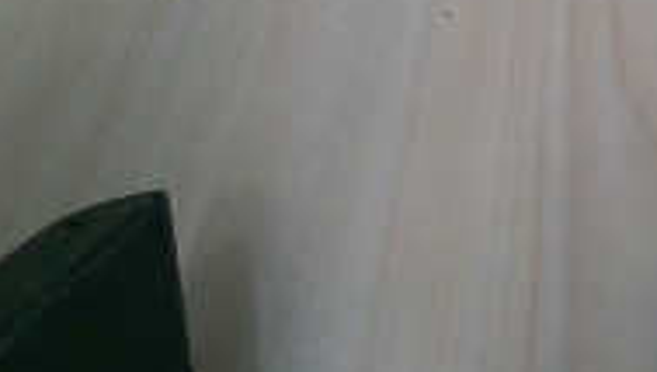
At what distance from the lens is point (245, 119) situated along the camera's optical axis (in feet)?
0.39

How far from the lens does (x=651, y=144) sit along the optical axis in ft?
0.34

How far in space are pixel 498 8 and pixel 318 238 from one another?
48mm

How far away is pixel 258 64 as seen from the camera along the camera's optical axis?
0.399 ft

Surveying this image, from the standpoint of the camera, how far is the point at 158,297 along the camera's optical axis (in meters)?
0.08

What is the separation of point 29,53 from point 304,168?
5.0 cm

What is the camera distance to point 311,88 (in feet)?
0.39

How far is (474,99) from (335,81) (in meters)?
0.02

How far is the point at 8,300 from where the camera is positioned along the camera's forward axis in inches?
2.67

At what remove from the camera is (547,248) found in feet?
0.33

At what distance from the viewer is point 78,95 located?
124mm

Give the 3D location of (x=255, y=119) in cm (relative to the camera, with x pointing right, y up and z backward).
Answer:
(-1.0, 1.0, -11.7)

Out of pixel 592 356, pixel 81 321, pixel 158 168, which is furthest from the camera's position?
pixel 158 168

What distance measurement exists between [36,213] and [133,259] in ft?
0.14

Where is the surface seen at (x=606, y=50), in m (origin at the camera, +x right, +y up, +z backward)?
(0.044, 0.021, -0.113)

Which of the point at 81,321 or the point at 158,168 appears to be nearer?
the point at 81,321

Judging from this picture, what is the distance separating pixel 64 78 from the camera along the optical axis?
0.13m

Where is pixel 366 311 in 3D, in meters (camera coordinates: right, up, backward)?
(0.005, -0.017, -0.101)

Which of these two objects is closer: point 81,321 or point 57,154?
point 81,321

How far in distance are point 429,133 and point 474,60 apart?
0.01 m

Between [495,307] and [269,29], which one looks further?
[269,29]

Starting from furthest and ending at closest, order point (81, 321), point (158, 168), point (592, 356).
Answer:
1. point (158, 168)
2. point (592, 356)
3. point (81, 321)
